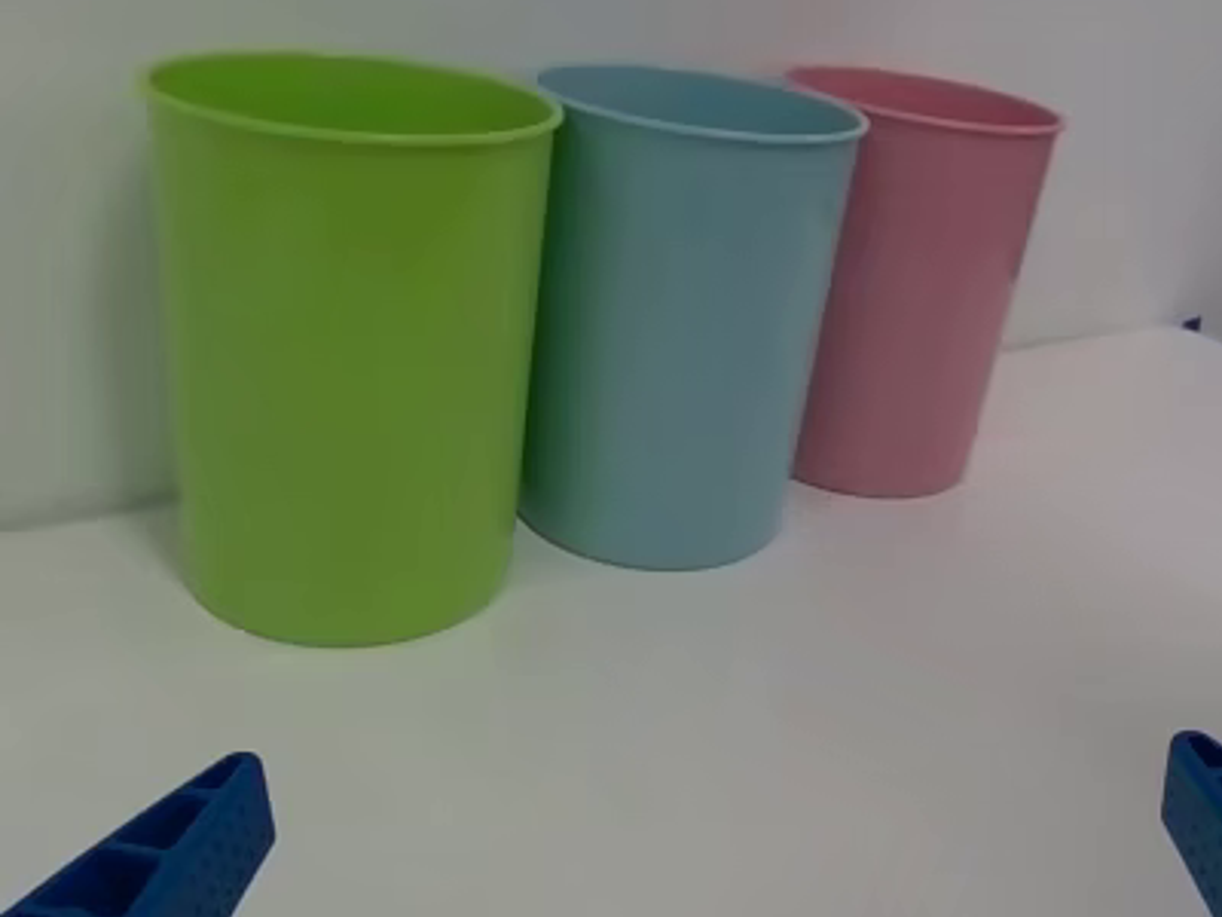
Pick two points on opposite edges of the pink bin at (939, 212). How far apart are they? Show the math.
Real size ≈ 26.4 cm
Edges: (925, 77), (925, 493)
Size in pixels = 493 − 77 = 416 px
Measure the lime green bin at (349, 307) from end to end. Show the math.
Real size ≈ 26.5 cm
Edges: (354, 59), (354, 643)
Size in pixels = 643 − 59 = 584 px
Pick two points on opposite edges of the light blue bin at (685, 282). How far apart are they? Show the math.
Real size ≈ 26.8 cm
Edges: (683, 565), (702, 73)
Size in pixels = √((702 − 683)² + (565 − 73)²) = 492 px
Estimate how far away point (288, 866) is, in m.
0.41
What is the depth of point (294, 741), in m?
0.46
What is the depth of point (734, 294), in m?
0.55
